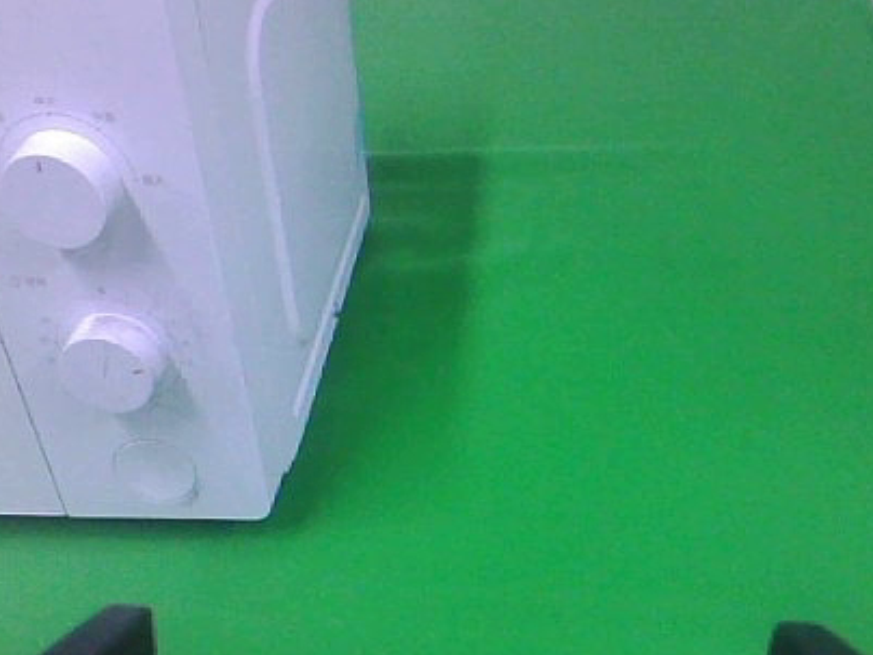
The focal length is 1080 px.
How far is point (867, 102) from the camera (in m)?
0.817
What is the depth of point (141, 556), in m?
0.484
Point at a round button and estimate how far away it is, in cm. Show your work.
Position in the image: (59, 186)
Edge pixels: (32, 238), (86, 139)
Size in pixels = sqrt((86 - 32)^2 + (238 - 139)^2) = 113 px
Actual size ≈ 3.9 cm
Depth = focal length * actual size / size in pixels = 1080 * 3.9 / 113 = 37.3 cm
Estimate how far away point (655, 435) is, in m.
0.533
